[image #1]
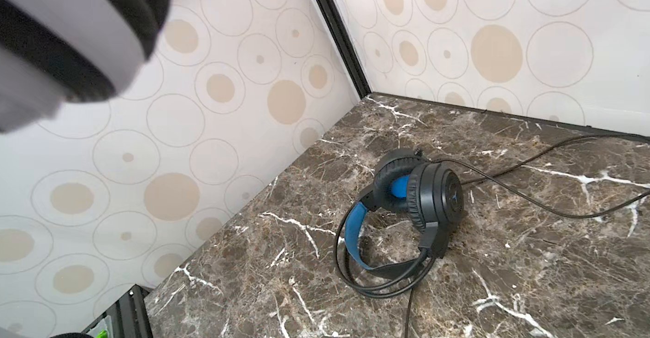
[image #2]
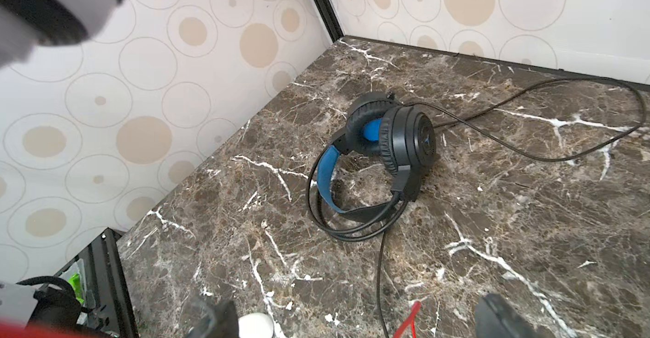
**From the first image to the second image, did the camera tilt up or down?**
down

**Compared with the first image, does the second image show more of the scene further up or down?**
down

